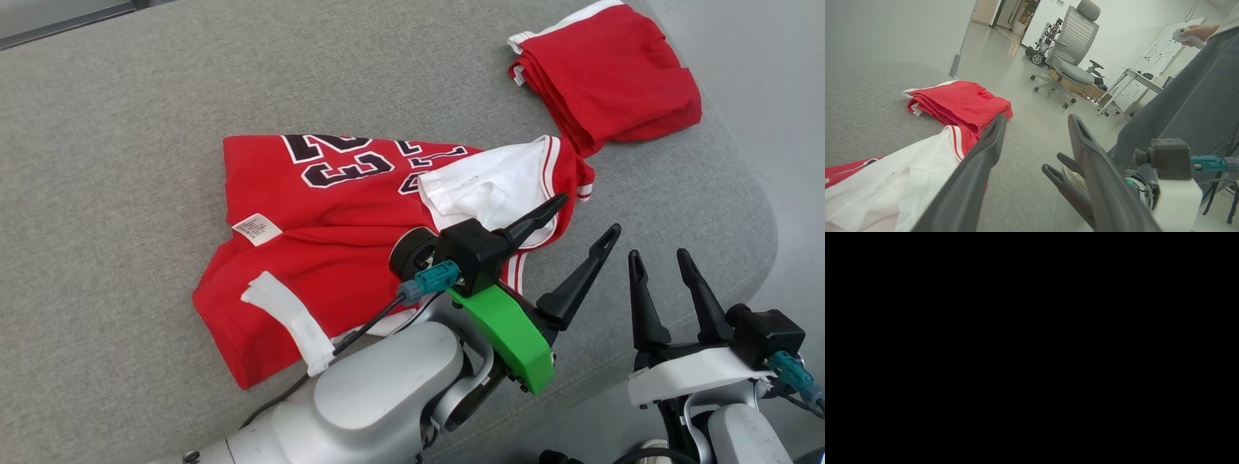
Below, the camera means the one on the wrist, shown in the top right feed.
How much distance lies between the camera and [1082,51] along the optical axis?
1.713m

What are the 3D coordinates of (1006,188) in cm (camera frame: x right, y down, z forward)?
(-3.9, 11.3, 23.5)

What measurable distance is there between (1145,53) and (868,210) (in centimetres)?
394.5

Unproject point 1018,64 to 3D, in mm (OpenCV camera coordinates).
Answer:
(-202, -758, 2469)

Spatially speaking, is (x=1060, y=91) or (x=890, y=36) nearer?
(x=890, y=36)

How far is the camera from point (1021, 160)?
0.989 feet

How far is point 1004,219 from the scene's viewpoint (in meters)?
0.200

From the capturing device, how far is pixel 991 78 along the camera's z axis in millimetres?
1591

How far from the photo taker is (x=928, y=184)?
0.122 m

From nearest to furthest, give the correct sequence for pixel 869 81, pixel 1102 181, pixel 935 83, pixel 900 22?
pixel 1102 181
pixel 869 81
pixel 935 83
pixel 900 22

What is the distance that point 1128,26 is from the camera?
2.904 meters

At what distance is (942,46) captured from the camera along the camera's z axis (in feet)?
2.555

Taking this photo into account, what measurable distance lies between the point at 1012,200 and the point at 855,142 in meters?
0.203

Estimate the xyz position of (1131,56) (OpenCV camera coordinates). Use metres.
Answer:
(1.966, -1.112, 3.083)

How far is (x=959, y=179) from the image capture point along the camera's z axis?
6.4 centimetres

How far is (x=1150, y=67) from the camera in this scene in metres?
2.748

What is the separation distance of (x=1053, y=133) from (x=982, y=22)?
315.6 centimetres

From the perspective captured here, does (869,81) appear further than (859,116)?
Yes

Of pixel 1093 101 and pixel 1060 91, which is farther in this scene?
pixel 1093 101

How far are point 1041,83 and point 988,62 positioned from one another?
75.8 centimetres

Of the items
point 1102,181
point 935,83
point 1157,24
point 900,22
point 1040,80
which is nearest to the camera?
point 1102,181

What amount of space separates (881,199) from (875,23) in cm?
66.0

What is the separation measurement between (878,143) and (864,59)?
571 millimetres
